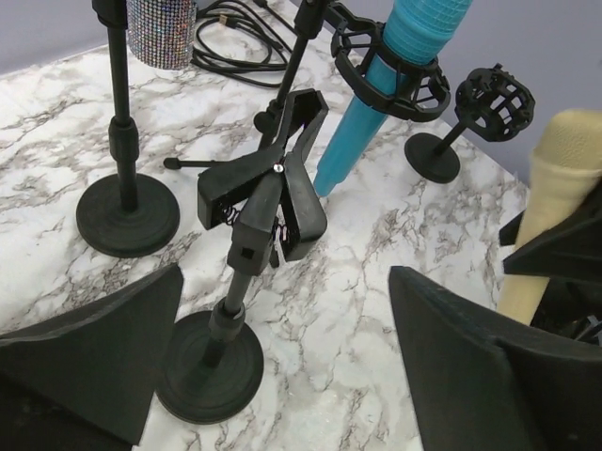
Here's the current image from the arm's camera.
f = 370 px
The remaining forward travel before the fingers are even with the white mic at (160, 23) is 5.6in.
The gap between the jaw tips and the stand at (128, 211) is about 12.9in.
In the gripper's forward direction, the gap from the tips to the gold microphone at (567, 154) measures 4.6in.
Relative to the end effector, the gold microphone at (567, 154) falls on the right.
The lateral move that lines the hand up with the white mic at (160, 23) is 3.0in to the left.
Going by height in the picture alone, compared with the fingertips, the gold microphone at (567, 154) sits higher.
